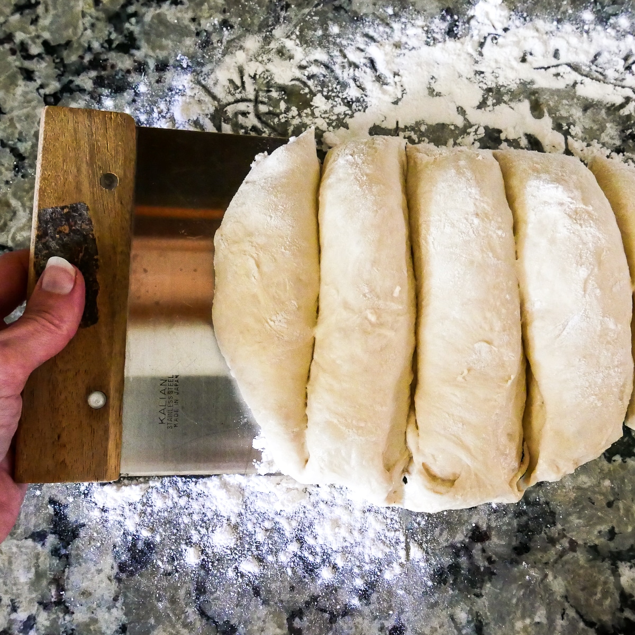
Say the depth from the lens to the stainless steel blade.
Approx. 28.7 cm

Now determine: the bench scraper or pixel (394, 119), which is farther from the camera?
Pixel (394, 119)

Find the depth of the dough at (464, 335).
Approx. 26.2 cm

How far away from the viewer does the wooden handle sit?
Approx. 27.8 cm

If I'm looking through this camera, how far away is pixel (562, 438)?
Approx. 26.9 cm

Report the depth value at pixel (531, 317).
Approx. 27.0 cm

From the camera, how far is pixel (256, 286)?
Approx. 26.9 cm

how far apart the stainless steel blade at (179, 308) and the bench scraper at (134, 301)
Approx. 1.8 cm

